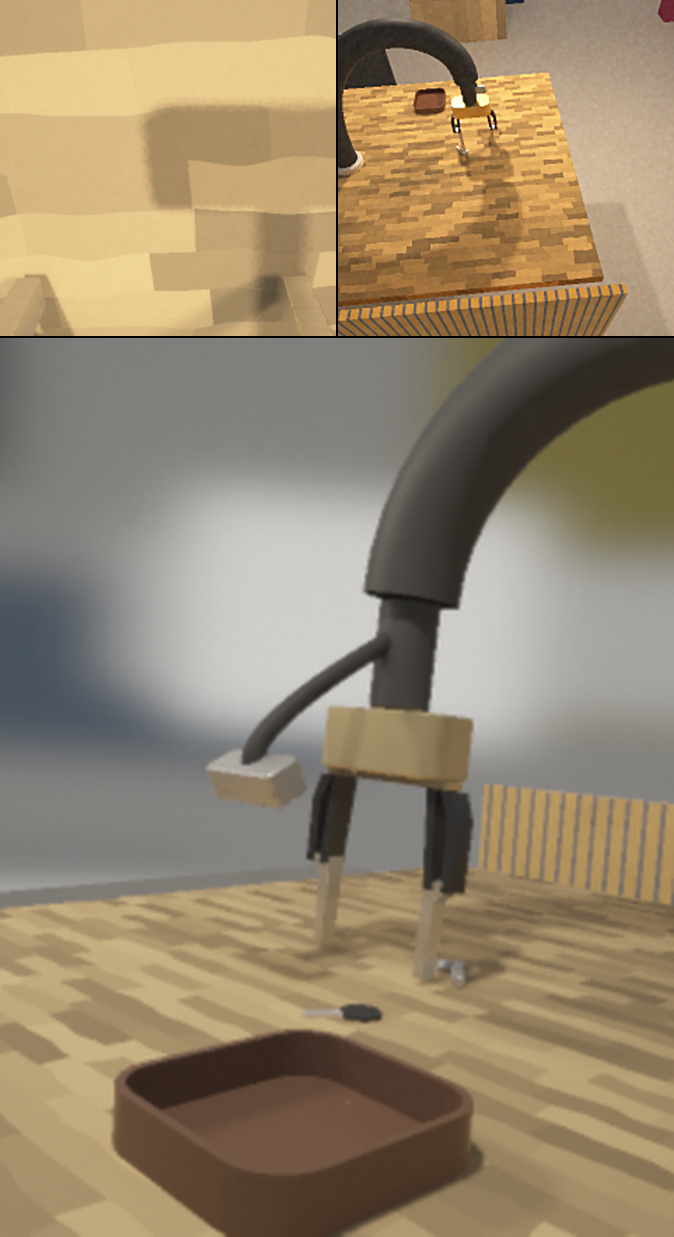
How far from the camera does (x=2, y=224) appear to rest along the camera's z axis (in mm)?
140

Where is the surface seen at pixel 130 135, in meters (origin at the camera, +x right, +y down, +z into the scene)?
(-0.012, -0.010, 0.125)

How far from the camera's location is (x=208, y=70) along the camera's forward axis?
4.60 inches

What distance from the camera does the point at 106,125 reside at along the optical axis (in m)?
0.12

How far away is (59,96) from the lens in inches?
4.76

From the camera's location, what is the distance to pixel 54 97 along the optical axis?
0.12 metres

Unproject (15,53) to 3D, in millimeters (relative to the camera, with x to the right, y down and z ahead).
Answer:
(-43, -32, 116)

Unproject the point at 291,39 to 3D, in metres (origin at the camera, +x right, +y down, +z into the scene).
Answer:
(0.035, -0.036, 0.113)

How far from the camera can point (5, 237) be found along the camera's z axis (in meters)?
0.14

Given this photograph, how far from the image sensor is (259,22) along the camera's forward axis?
0.365 ft

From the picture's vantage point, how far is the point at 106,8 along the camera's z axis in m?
0.11

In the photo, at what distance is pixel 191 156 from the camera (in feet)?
0.42
